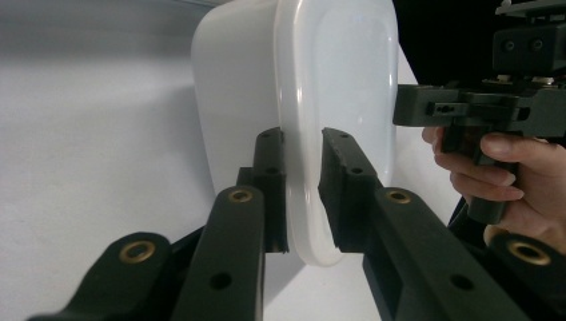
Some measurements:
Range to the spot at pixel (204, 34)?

14.1 cm

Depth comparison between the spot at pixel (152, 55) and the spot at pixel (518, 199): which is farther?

The spot at pixel (518, 199)

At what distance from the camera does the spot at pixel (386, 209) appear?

6.9 cm

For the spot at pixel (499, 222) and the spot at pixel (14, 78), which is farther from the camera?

The spot at pixel (499, 222)

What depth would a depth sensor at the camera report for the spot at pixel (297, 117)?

11.4 cm

